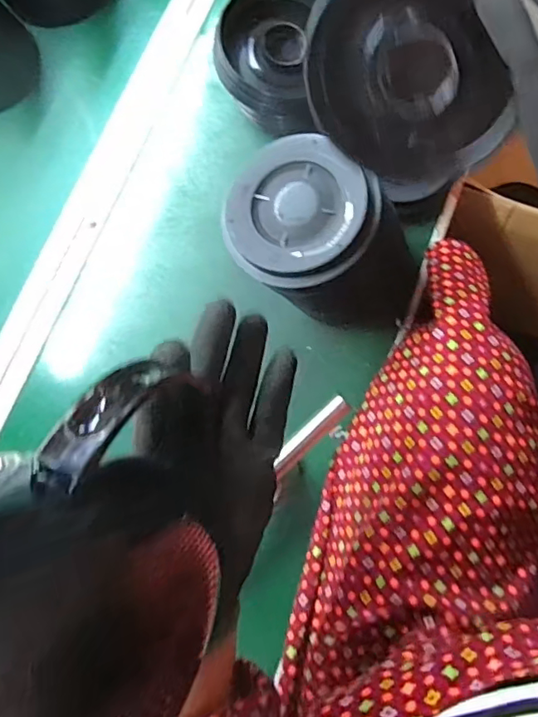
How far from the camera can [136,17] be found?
600mm

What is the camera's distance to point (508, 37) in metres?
0.218

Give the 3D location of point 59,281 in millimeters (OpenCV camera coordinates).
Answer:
(-209, -85, 584)

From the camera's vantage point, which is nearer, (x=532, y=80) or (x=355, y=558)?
(x=532, y=80)

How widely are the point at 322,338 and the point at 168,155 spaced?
278mm

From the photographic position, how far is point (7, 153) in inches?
25.13

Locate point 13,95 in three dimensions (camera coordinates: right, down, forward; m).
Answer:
(-0.283, -0.301, 0.611)

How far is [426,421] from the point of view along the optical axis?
40.8cm

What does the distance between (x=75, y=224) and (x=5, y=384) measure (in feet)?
0.558

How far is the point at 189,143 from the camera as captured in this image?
61.4 centimetres

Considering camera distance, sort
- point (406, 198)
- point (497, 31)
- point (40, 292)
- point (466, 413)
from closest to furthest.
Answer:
1. point (497, 31)
2. point (466, 413)
3. point (406, 198)
4. point (40, 292)

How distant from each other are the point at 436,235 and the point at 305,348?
0.587ft

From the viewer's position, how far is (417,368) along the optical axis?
0.432 metres

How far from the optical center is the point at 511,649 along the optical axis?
0.991 feet

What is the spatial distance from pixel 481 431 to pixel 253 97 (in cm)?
36.1

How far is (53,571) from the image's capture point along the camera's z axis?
25.4 centimetres

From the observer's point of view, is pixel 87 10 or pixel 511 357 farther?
pixel 87 10

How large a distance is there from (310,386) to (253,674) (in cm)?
24.1

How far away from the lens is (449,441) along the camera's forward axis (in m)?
0.396

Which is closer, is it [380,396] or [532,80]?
[532,80]

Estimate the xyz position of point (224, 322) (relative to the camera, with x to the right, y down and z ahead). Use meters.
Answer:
(-0.023, -0.024, 0.314)

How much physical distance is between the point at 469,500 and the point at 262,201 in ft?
0.878

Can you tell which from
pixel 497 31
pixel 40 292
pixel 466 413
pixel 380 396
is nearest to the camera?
pixel 497 31
